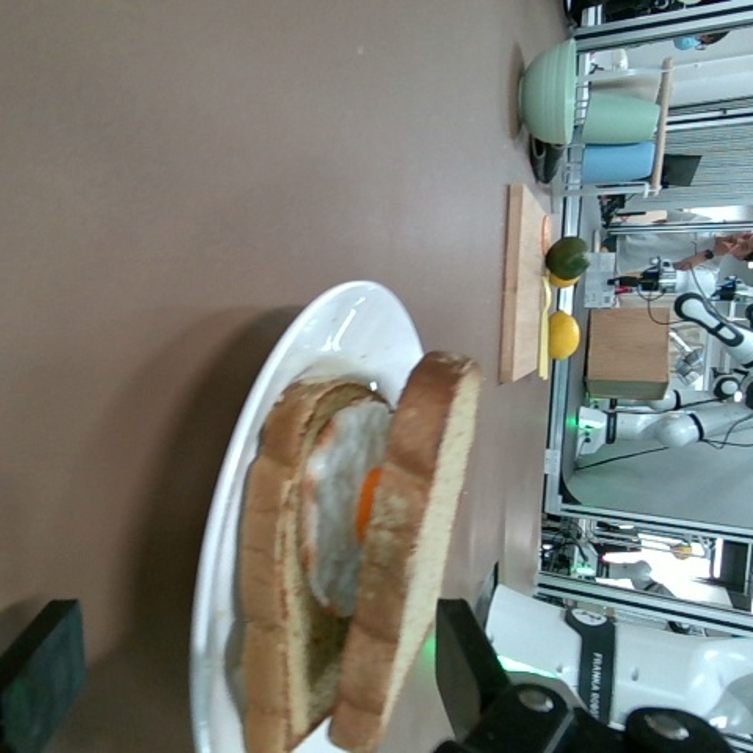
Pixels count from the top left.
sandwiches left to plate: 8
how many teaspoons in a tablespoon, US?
There are 3 teaspoons in a US tablespoon.
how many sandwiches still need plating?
There are 8 sandwiches left to plate.
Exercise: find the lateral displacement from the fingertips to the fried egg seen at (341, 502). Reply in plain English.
Best guess: 27mm to the right.
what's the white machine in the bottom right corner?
It's a robot arm.
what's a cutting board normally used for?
chopping food on
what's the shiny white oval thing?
It's a plate.
